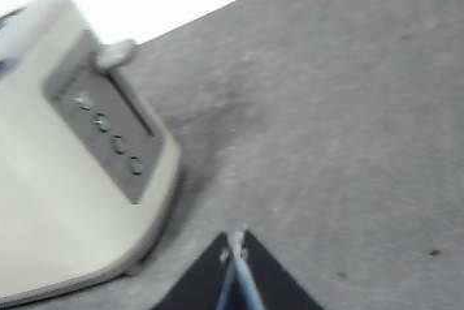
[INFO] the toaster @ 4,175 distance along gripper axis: 9.1 in
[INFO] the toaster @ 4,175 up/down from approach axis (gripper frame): down by 3.4 in
